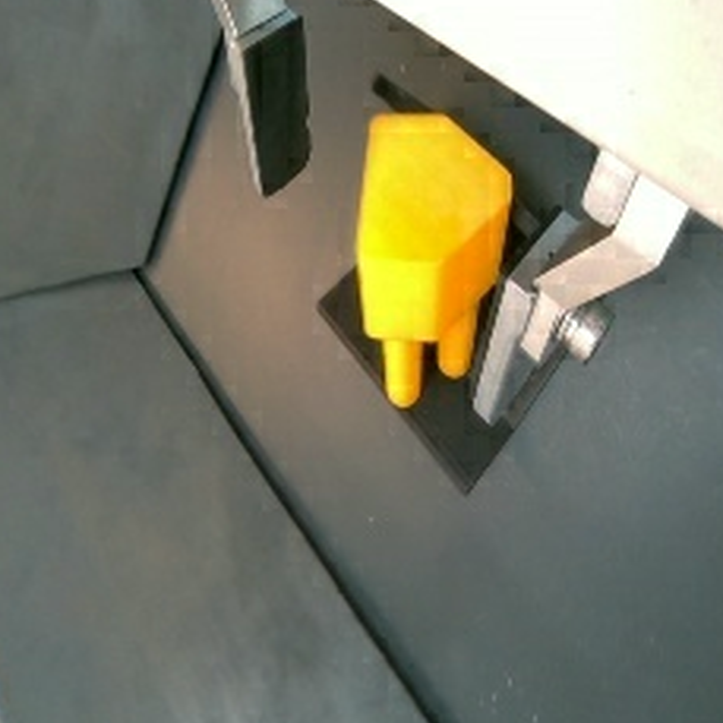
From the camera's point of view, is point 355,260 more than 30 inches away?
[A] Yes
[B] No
B
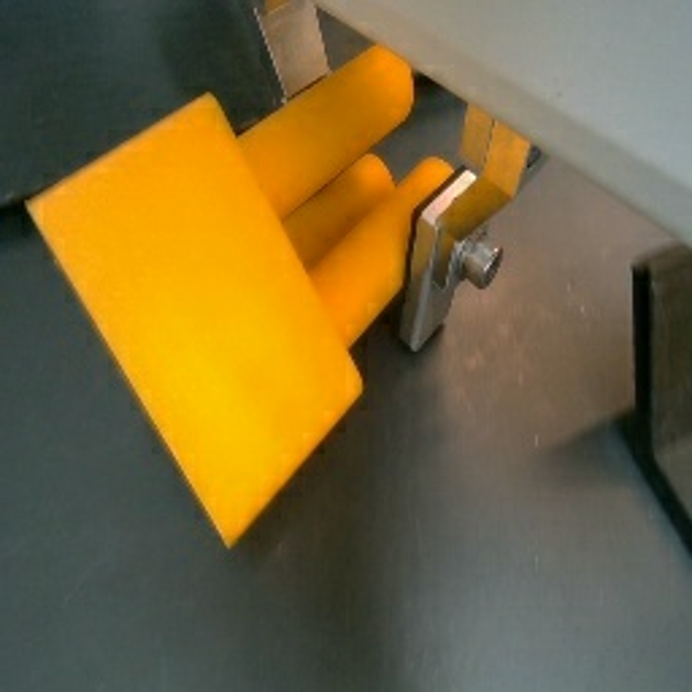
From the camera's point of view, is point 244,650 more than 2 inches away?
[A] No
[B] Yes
B
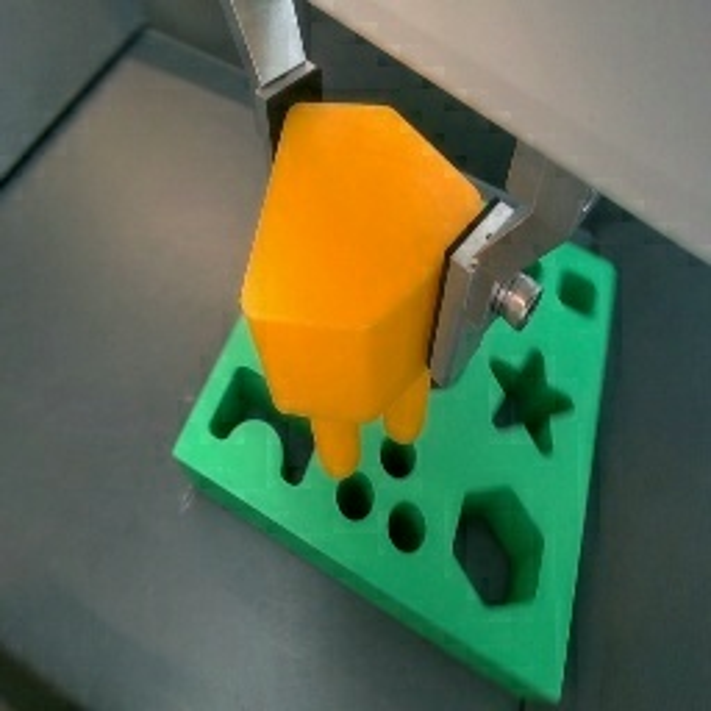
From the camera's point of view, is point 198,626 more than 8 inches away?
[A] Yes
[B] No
A
